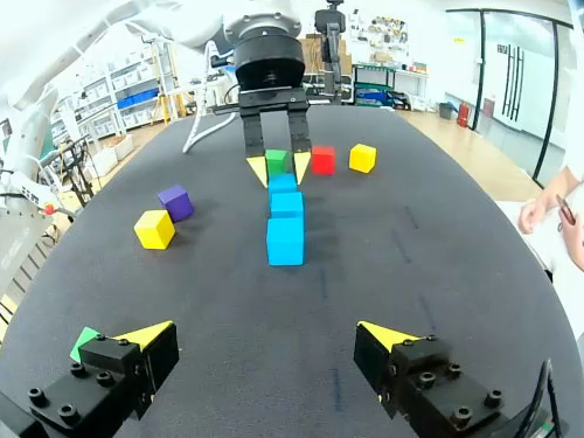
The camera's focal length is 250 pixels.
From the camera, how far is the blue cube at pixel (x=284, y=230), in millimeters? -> The camera's distance to the blue cube at pixel (x=284, y=230) comes out to 206 mm.
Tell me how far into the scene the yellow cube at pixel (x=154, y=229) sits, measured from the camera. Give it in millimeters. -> The yellow cube at pixel (x=154, y=229) is at a depth of 226 mm.
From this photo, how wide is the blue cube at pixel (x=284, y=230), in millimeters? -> The physical width of the blue cube at pixel (x=284, y=230) comes out to 29 mm.
